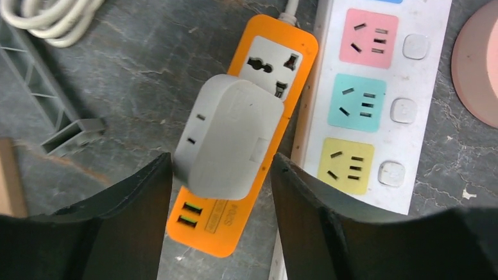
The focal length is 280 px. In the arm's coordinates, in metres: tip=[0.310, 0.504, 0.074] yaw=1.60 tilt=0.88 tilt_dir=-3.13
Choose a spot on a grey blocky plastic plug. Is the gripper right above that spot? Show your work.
Grey blocky plastic plug: pixel (230, 141)
Where the gripper would land: (221, 157)
Offset right in the image ≈ 0.005 m
Offset up in the image ≈ 0.010 m
Image right, in the arm's axes = (cos(yaw), sin(yaw)) = (cos(1.60), sin(1.60)) = (-0.029, 1.000)
Image up, in the arm's axes = (-sin(yaw), cos(yaw)) = (-1.000, -0.029)
Move = offset right × image right + offset up × image up = 0.005 × (-0.029, 1.000) + 0.010 × (-1.000, -0.029) = (-0.010, 0.005) m
Goal = tip + move = (0.310, 0.504) + (-0.010, 0.005) = (0.300, 0.509) m
Distance to move = √((-0.010)² + 0.005²) = 0.011 m
Lined up (within 0.02 m)? 0.011 < 0.02, so yes
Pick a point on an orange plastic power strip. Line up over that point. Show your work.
Orange plastic power strip: pixel (210, 229)
Where the gripper would land: (221, 157)
Offset right in the image ≈ -0.006 m
Offset up in the image ≈ -0.051 m
Image right, in the arm's axes = (cos(yaw), sin(yaw)) = (cos(1.60), sin(1.60)) = (-0.029, 1.000)
Image up, in the arm's axes = (-sin(yaw), cos(yaw)) = (-1.000, -0.029)
Move = offset right × image right + offset up × image up = -0.006 × (-0.029, 1.000) + (-0.051) × (-1.000, -0.029) = (0.051, -0.005) m
Goal = tip + move = (0.310, 0.504) + (0.051, -0.005) = (0.361, 0.499) m
Distance to move = √(0.051² + (-0.005)²) = 0.051 m
Lined up before the move (within 0.02 m)? 0.051 ≥ 0.02, so no
